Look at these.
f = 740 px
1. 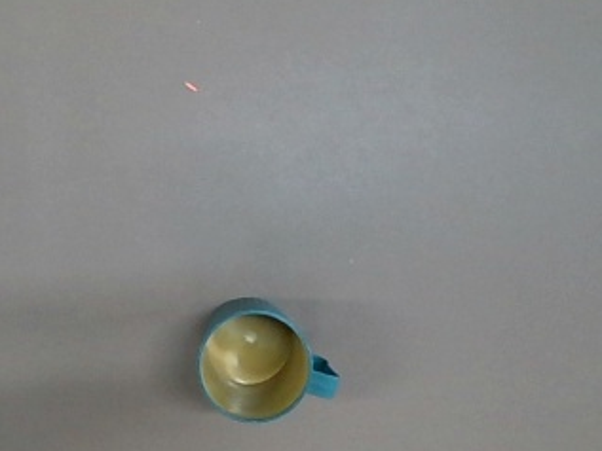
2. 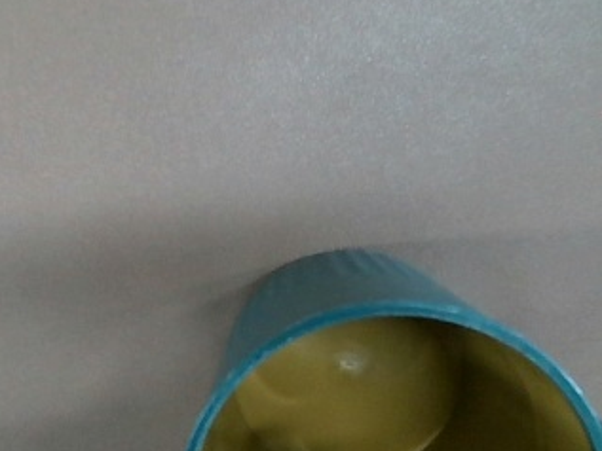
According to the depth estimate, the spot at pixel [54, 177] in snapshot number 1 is 591 mm from the camera.
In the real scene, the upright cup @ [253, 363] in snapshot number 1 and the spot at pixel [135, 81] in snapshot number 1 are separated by 251 mm, point to point.
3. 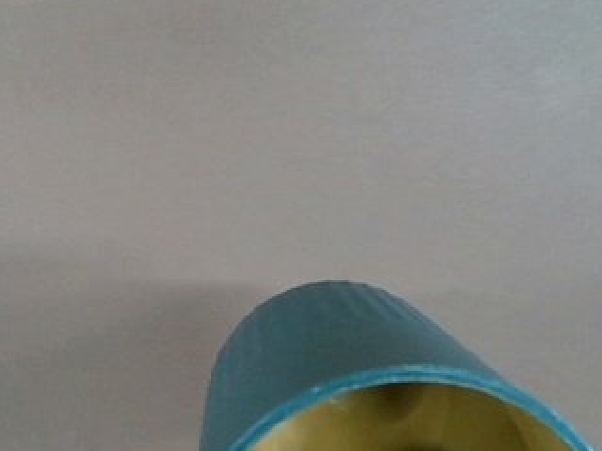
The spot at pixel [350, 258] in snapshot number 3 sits 333 mm from the camera.
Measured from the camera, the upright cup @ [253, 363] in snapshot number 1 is 607 mm away.
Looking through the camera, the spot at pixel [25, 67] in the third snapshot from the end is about 586 mm away.
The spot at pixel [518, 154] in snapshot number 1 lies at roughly 630 mm from the camera.
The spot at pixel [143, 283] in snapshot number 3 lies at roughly 332 mm from the camera.
